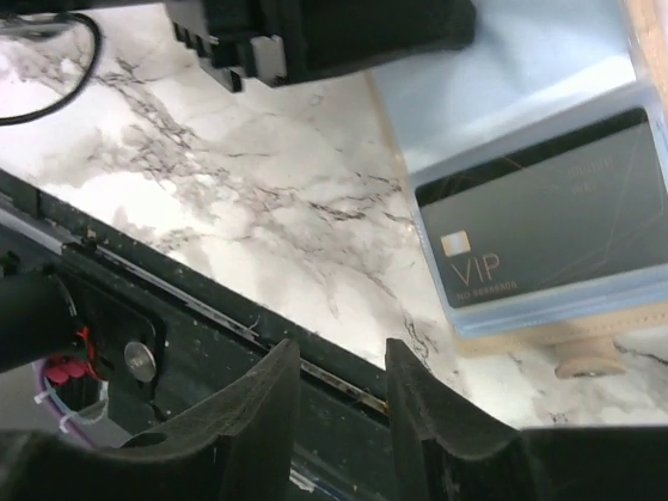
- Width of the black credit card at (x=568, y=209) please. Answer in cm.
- ~5.5 centimetres.
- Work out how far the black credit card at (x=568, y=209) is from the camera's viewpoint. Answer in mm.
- ~174 millimetres.
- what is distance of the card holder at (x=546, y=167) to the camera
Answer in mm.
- ~176 millimetres.
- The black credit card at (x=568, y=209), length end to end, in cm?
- ~8.9 centimetres.
